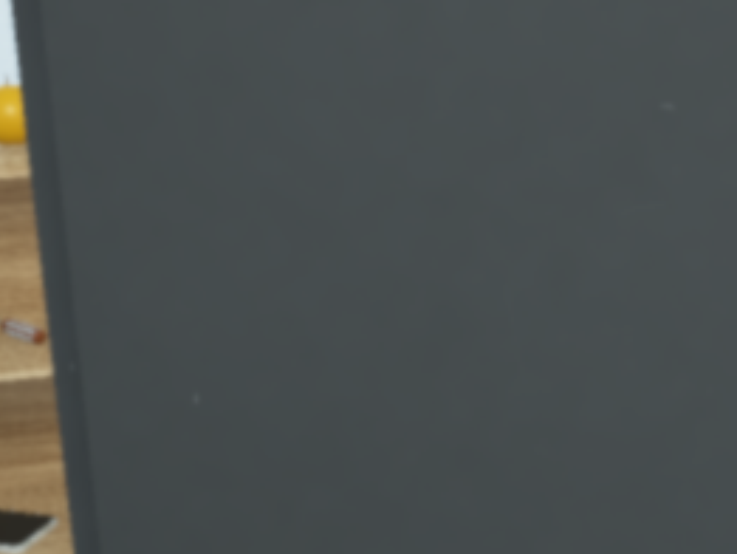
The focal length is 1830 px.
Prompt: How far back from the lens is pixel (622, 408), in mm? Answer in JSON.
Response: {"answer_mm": 237}

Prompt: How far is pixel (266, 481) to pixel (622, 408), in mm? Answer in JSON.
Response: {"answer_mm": 60}

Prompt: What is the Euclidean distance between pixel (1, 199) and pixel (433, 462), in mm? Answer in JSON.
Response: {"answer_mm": 1731}

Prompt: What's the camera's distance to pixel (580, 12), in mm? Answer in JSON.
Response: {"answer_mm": 223}

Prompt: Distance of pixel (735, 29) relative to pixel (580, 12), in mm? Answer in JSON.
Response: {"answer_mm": 20}

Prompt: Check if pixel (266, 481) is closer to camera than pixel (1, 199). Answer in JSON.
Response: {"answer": true}

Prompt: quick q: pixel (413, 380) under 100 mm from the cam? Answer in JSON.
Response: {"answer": false}

